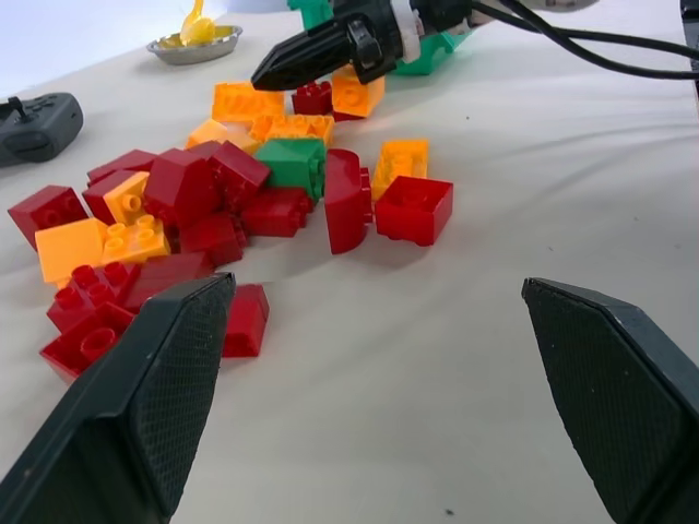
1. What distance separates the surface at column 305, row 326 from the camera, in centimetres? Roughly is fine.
20 centimetres
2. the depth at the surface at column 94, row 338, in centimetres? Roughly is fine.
17 centimetres
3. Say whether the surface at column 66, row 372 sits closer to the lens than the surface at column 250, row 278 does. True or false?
True
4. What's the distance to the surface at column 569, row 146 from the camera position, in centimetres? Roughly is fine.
29 centimetres
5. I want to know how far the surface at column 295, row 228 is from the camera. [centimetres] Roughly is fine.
26 centimetres
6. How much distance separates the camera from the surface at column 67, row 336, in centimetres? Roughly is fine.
18 centimetres
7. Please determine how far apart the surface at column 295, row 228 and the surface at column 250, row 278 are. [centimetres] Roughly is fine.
4 centimetres
